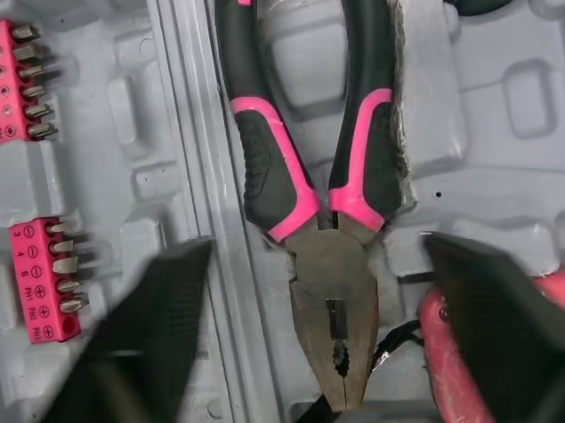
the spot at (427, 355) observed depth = 10.7 cm
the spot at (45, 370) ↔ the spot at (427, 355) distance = 14.0 cm
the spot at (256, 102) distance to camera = 10.4 cm
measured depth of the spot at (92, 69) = 13.8 cm
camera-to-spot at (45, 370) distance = 13.3 cm
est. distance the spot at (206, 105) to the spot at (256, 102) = 2.8 cm
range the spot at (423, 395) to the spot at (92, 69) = 17.5 cm
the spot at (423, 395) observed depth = 11.9 cm
